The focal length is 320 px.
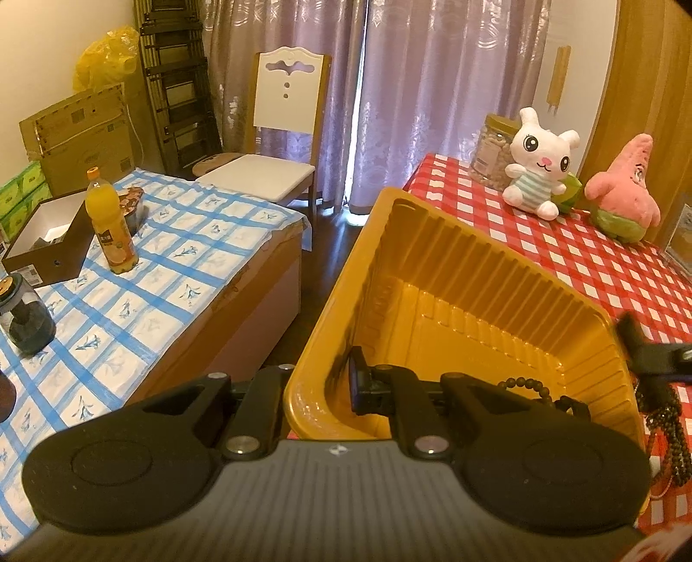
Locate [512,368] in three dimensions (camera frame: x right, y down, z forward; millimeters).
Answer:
(149, 82, 239)

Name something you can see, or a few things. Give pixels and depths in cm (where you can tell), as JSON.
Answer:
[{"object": "red-checked table", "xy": [605, 268], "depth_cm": 41.8}, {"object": "beaded bracelet", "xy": [526, 383]}, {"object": "yellow plastic tray", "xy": [454, 276], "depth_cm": 25.9}]

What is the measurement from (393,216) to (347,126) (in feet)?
4.722

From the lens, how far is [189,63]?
1.471m

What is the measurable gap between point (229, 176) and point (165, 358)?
90.2cm

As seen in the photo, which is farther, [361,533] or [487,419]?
[487,419]

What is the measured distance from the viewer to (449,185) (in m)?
0.541

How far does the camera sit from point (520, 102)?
1126 mm

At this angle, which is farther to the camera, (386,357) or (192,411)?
(386,357)

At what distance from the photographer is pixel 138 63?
1.113 m

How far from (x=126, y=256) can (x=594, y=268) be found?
0.984 meters

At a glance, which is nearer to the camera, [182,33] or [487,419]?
[487,419]

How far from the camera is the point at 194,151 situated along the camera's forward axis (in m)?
1.792

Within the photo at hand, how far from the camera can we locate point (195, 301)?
63.5cm

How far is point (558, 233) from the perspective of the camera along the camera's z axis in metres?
0.482

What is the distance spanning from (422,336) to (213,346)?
1.979 ft

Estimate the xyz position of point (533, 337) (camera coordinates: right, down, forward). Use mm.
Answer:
(189, 62, 266)

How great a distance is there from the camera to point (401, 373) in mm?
97
